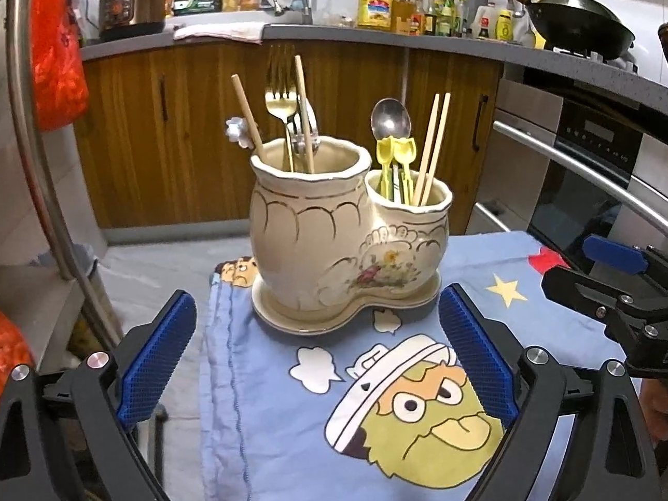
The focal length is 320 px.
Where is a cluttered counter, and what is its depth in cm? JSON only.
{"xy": [371, 33], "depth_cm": 94.8}
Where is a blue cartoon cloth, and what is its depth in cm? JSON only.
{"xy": [345, 458], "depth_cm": 16.4}
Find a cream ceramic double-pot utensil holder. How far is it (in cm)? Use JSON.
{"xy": [345, 246], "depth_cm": 21.5}
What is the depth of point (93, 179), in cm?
96.1
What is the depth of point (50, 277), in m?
0.34
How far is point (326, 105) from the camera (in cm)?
106.0
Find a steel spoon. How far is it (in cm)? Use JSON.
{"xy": [391, 119], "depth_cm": 29.1}
